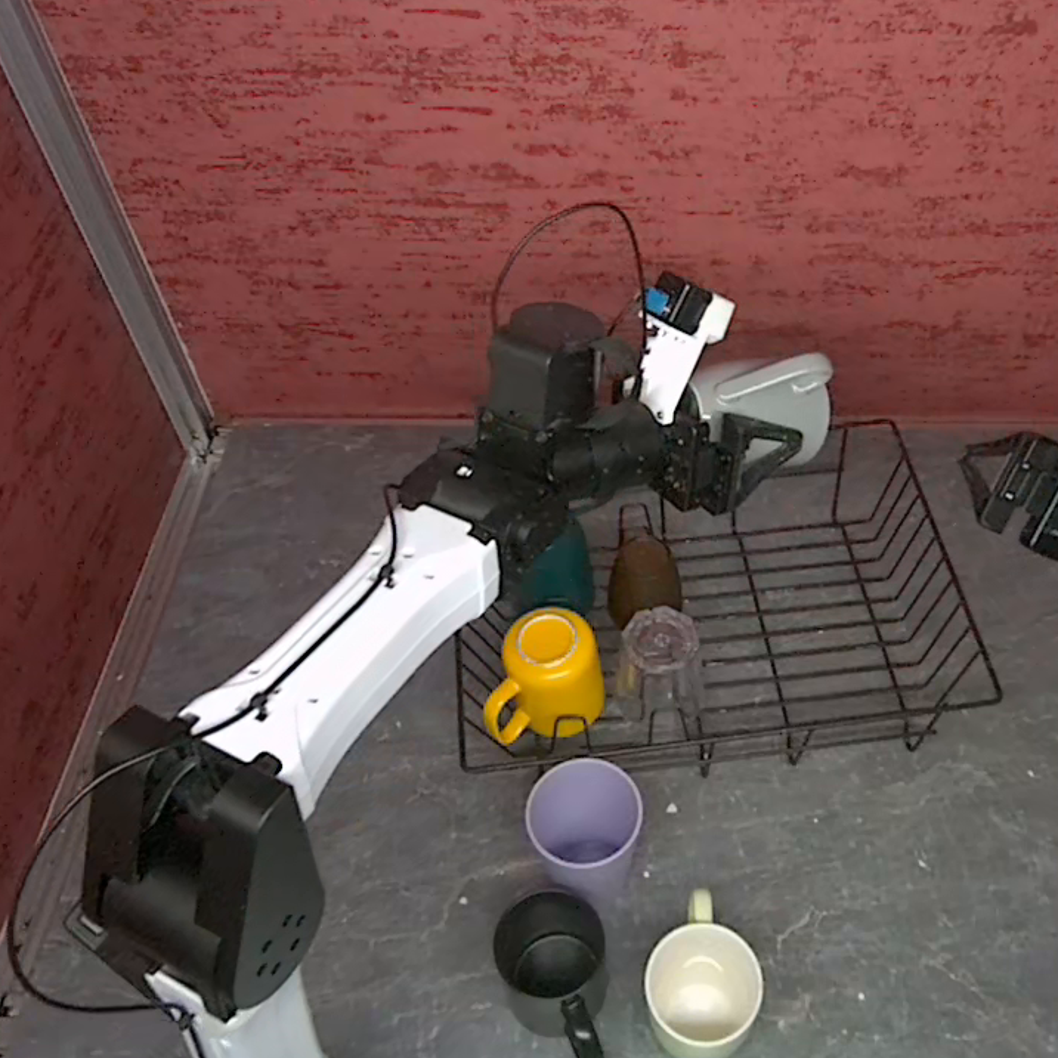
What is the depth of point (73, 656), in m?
1.025
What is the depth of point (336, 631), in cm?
52.8
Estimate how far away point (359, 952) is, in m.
0.860
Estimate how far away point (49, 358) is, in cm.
98.5
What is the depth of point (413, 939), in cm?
86.8
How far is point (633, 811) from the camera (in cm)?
80.8
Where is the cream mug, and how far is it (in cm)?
(705, 984), 82.7 cm
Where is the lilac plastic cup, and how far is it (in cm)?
(585, 813), 83.2 cm
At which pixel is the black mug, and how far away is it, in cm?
(550, 950), 84.2 cm
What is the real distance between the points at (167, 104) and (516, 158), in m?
0.316
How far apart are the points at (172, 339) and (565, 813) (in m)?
0.716
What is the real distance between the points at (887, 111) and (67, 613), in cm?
89.5
